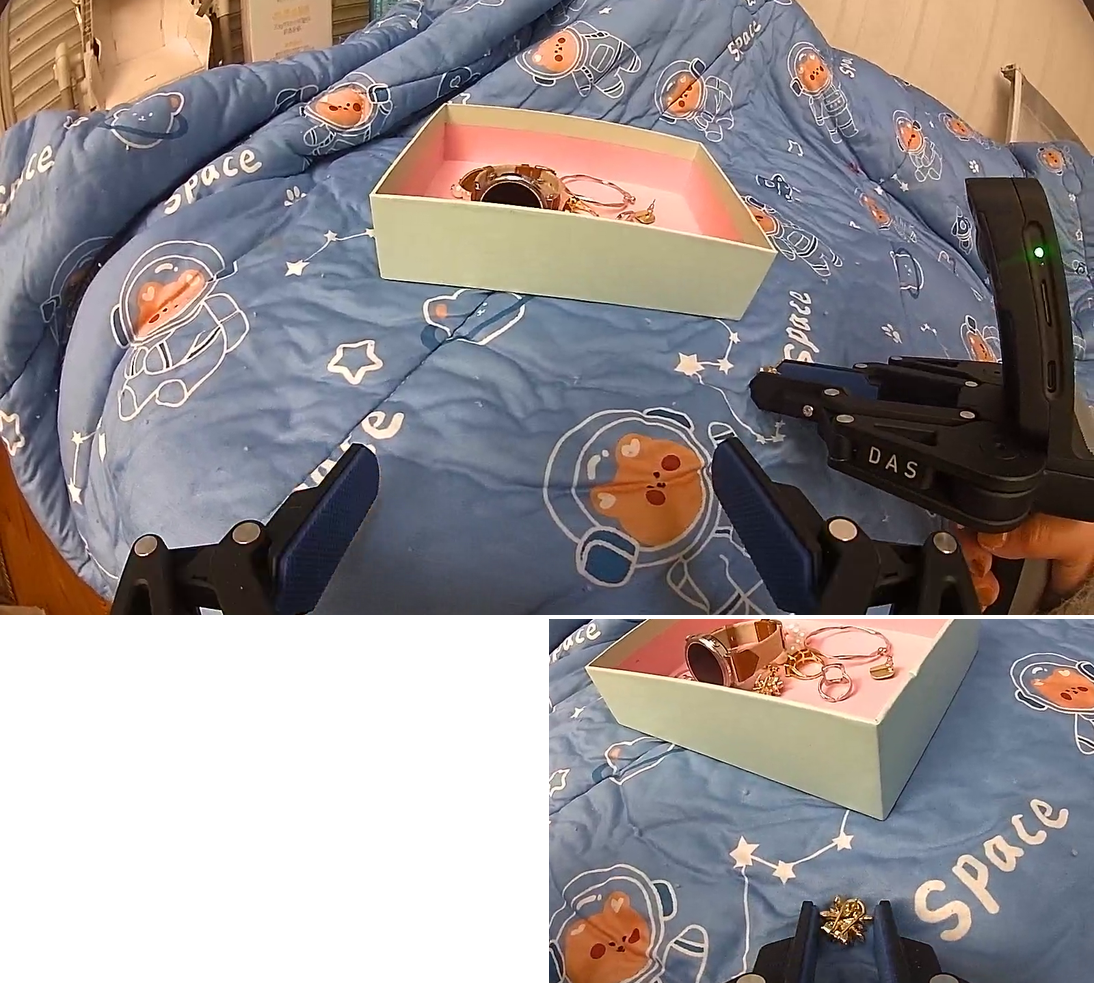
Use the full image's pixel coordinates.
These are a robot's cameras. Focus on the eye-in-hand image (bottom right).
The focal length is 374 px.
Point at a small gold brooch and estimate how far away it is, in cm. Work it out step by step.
Location: (845, 920)
Edge pixels: (830, 936), (863, 903)
Apparent size = sqrt((863 - 830)^2 + (936 - 903)^2) = 47 px
Real size: about 1.6 cm
Distance from the camera = focal length * real size / apparent size = 374 * 1.6 / 47 = 12.7 cm
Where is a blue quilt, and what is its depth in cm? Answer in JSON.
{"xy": [1027, 764], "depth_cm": 15.1}
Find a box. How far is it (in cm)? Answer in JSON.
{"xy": [784, 740], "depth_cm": 13.4}
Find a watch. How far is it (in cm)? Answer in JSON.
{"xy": [718, 658], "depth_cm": 18.6}
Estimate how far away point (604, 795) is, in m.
0.173
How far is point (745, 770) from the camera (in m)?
0.169
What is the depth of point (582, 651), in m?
0.256
